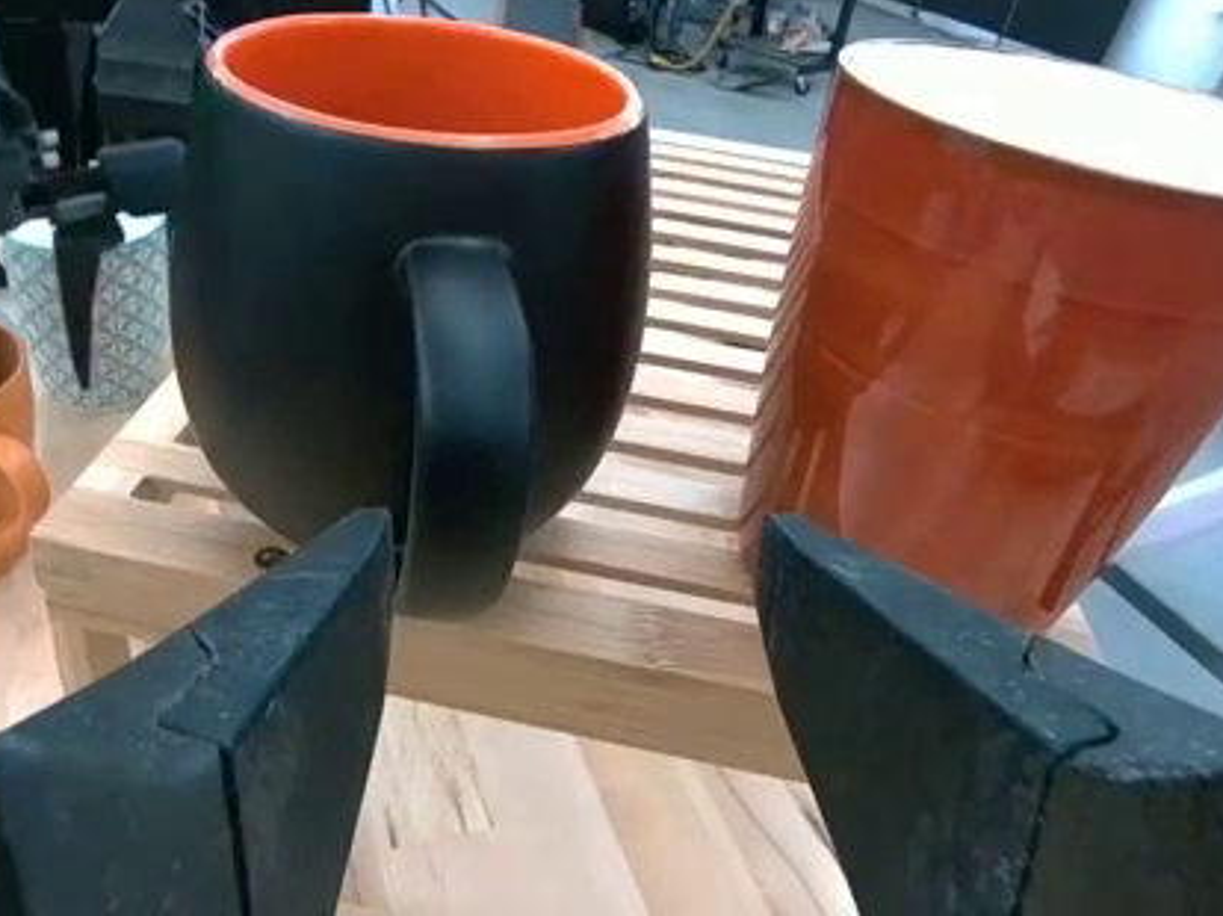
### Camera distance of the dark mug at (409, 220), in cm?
16.2 cm

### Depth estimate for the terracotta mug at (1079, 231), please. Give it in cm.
15.7 cm

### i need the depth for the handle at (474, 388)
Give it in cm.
14.6 cm

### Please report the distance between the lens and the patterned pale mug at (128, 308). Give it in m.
0.520 m

